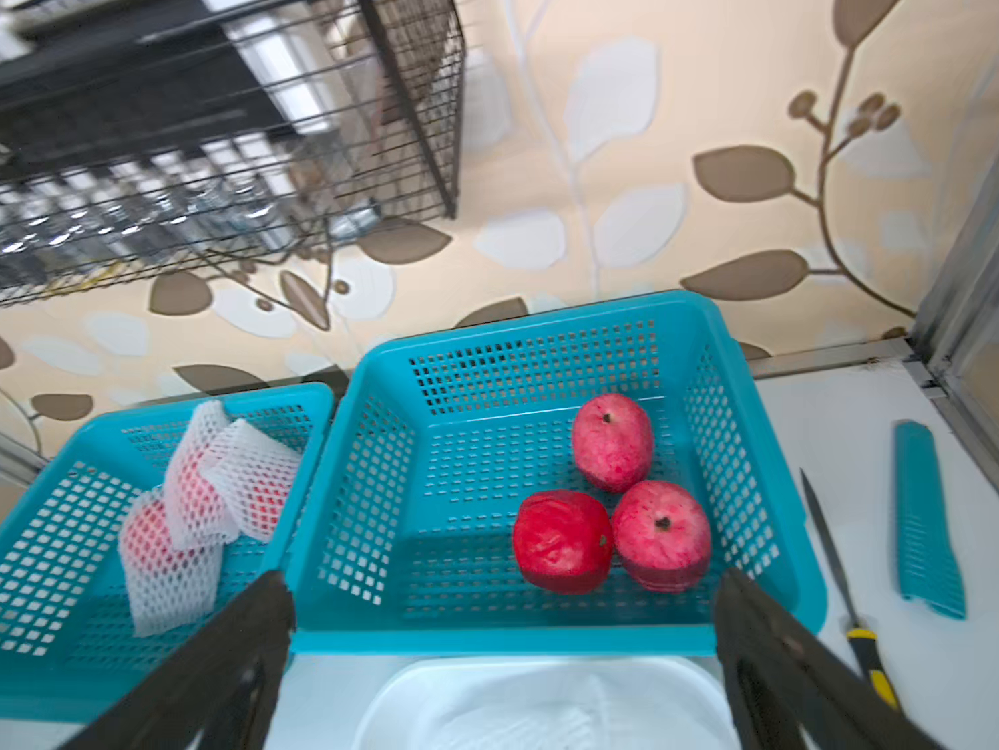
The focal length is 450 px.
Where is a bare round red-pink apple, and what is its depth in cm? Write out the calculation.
Location: (658, 517)
Opposite edges: (614, 536), (710, 536)
Span in pixels = 710 - 614 = 96 px
Real span ~ 6.5 cm
Depth = focal length * real span / span in pixels = 450 * 6.5 / 96 = 30.5 cm
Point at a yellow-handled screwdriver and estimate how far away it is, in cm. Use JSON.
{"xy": [863, 640], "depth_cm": 29.6}
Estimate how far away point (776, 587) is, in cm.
27.0
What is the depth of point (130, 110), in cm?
16.3
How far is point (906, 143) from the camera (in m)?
0.33
